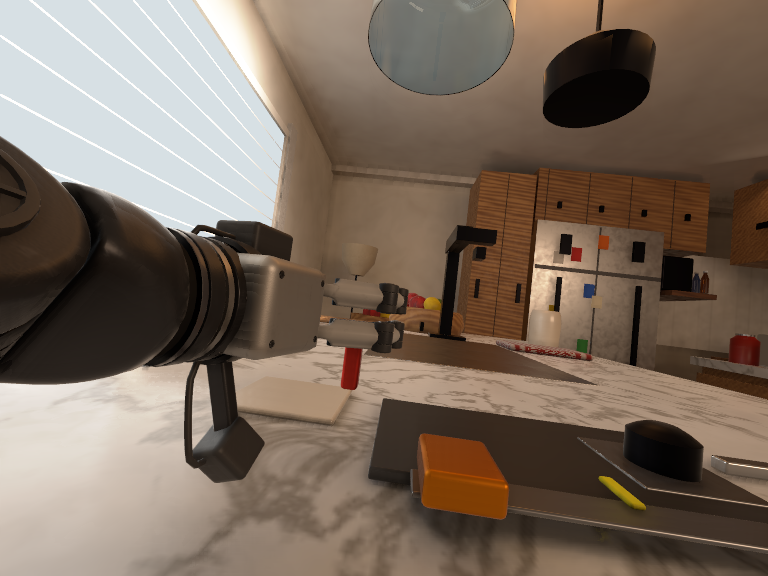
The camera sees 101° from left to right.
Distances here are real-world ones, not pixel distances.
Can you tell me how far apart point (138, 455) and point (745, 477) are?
1.848ft

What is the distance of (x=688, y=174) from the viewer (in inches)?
127.35

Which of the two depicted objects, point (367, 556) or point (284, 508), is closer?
point (367, 556)

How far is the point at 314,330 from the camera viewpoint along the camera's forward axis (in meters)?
0.195

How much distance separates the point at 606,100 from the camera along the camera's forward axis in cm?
125.5

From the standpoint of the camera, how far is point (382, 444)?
0.273 meters

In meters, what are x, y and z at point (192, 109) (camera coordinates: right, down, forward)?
(-0.898, -0.837, 1.475)

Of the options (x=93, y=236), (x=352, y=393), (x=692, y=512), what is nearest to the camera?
(x=93, y=236)

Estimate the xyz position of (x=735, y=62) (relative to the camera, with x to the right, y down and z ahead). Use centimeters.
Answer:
(213.0, -136.7, 190.5)

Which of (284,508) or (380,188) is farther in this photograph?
(380,188)

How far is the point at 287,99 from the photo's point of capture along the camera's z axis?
251.9cm

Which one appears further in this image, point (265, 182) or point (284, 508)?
point (265, 182)

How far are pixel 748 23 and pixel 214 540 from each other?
2.951 metres

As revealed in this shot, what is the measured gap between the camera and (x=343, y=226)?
411.5 centimetres

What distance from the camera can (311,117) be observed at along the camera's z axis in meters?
3.042

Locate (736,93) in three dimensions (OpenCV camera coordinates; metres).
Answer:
(2.394, -1.321, 2.135)

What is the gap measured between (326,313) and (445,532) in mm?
3949

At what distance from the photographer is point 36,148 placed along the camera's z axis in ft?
2.929

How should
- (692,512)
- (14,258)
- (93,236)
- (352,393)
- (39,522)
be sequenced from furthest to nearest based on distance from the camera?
(352,393) → (692,512) → (39,522) → (93,236) → (14,258)

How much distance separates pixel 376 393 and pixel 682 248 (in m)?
4.099

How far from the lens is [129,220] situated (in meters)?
0.104

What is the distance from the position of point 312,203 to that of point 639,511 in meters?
3.549

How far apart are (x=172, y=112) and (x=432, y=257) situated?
3.099 meters
